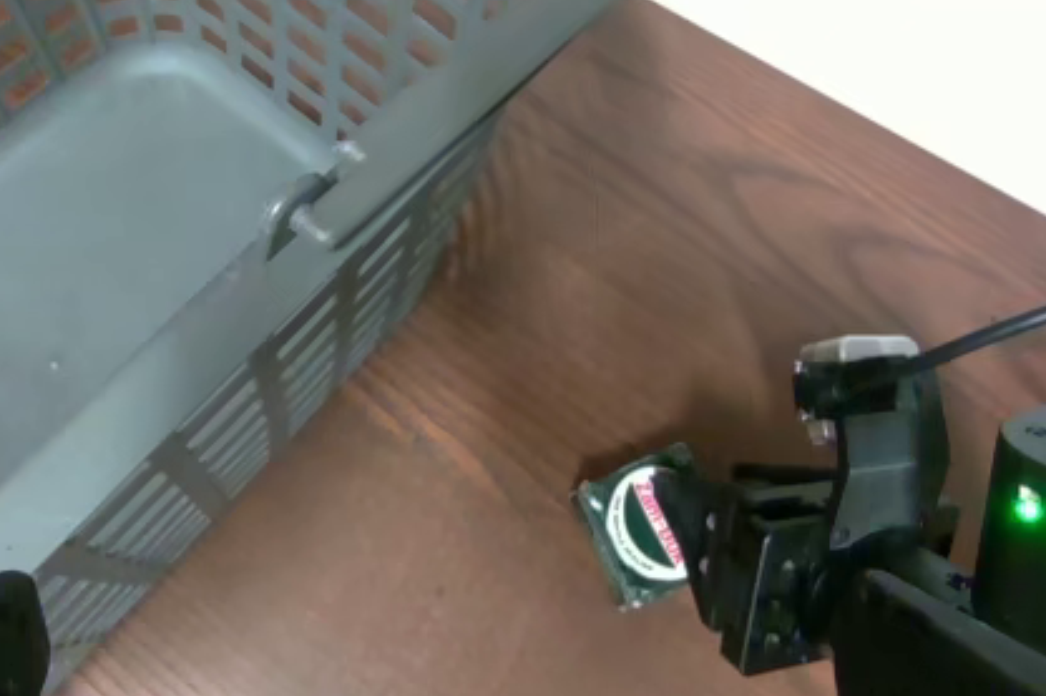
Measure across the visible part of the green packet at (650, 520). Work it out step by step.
Actual size ≈ 6.4 cm
Edge pixels: (628, 466), (679, 592)
Size in the image = √((679 - 628)² + (592 - 466)²) = 136 px
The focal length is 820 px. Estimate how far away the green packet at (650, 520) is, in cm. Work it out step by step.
Depth = focal length · actual size / size in the image = 820 · 6.4 / 136 = 38.6 cm
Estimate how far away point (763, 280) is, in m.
0.483
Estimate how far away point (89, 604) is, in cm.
27.9
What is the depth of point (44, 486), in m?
0.149
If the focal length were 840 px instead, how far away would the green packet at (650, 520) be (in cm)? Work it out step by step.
Depth = focal length · actual size / size in the image = 840 · 6.4 / 136 = 39.5 cm
